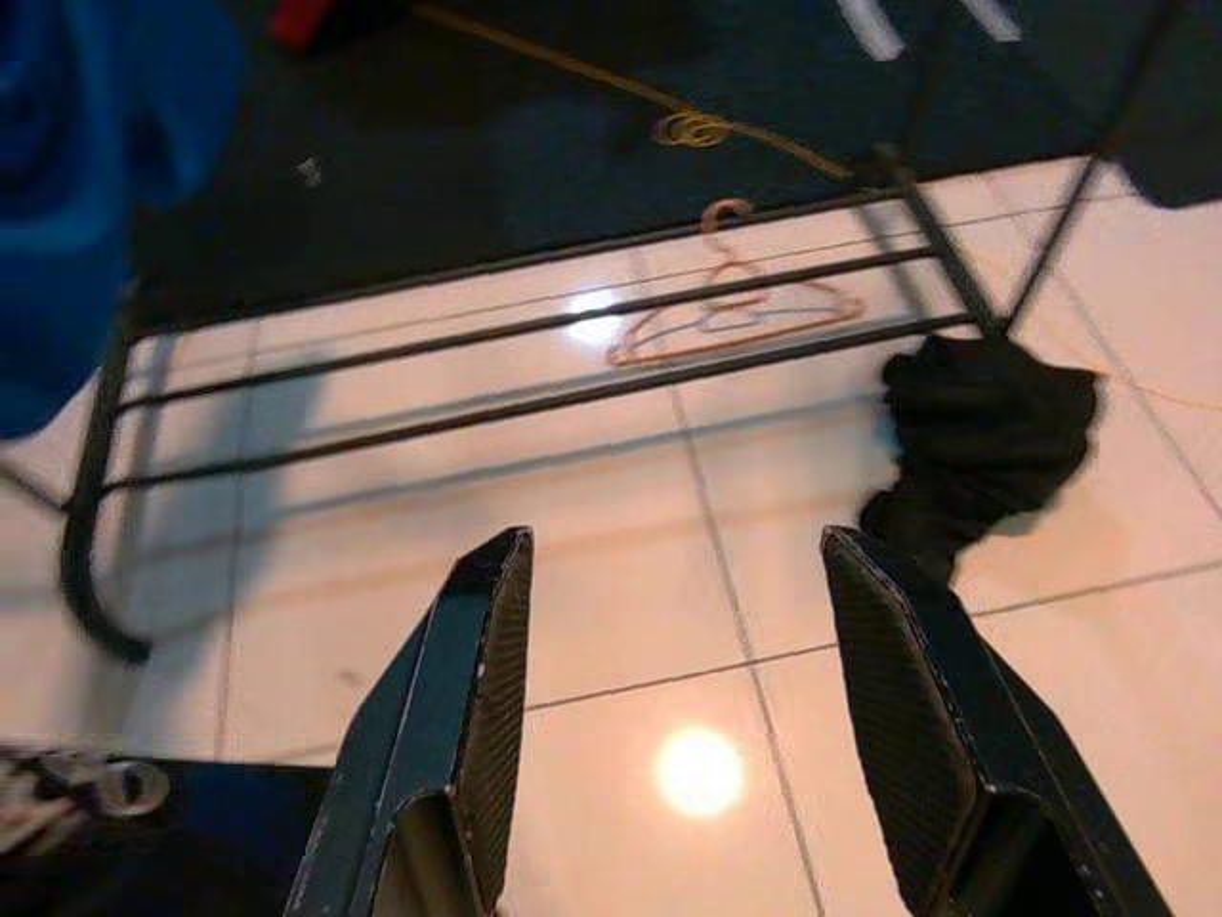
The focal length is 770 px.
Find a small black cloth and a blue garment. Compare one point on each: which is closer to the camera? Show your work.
Small black cloth: pixel (990, 421), depth ≈ 83.6 cm
Blue garment: pixel (117, 86), depth ≈ 49.3 cm
Depths: 49.3 < 83.6
Answer: blue garment
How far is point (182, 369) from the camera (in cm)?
103.5
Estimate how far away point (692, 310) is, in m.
1.05
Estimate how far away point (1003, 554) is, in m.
0.89
